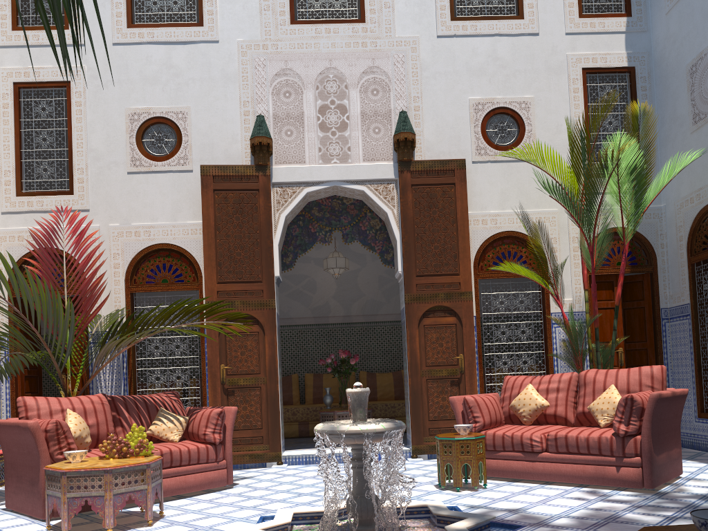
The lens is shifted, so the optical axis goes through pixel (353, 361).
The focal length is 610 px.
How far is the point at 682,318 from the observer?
16.5ft

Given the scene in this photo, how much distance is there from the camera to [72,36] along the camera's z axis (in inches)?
44.4

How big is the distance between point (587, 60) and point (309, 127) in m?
2.50

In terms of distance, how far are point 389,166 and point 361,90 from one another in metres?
0.70

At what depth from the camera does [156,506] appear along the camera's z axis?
11.8 feet

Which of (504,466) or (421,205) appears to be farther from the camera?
(421,205)

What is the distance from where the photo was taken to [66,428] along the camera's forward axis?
3312 mm

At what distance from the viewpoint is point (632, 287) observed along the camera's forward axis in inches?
210

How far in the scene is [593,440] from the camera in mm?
3492

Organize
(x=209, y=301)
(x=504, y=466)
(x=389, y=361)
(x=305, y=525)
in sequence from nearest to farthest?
1. (x=305, y=525)
2. (x=504, y=466)
3. (x=209, y=301)
4. (x=389, y=361)

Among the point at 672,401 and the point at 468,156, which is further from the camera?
the point at 468,156

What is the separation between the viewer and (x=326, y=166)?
16.9 feet

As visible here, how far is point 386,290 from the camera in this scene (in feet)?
24.5

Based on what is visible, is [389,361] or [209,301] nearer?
[209,301]

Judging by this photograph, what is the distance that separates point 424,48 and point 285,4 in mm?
1245

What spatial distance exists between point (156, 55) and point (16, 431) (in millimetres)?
3503

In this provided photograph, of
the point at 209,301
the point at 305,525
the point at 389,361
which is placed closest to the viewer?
the point at 305,525

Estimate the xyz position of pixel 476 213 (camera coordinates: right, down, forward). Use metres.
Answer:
(1.05, -1.26, 5.19)

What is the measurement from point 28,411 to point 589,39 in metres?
5.34

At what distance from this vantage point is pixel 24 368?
5119mm

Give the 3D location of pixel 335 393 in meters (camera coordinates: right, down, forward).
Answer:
(-0.22, 0.37, 7.11)

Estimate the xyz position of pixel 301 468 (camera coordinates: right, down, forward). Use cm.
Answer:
(-42, 85, 482)

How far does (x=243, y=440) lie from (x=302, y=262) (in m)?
3.11
